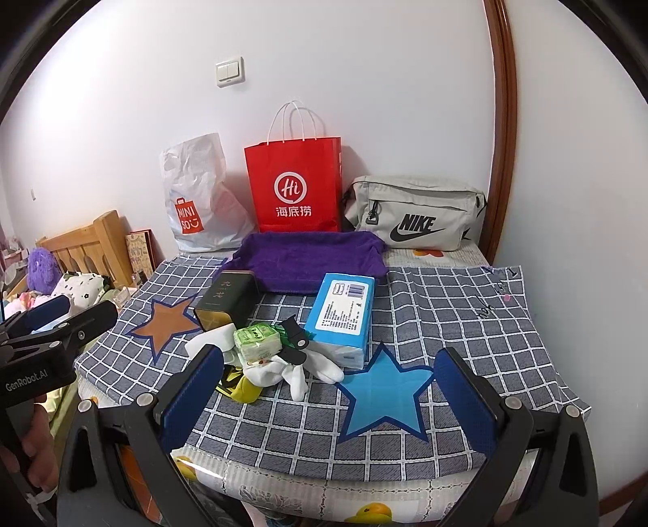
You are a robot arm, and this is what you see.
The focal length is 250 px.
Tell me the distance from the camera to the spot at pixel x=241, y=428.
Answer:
27.1 centimetres.
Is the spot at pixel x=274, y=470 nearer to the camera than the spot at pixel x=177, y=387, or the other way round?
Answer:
The spot at pixel x=177, y=387.
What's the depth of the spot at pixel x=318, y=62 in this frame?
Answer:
49.2 centimetres.
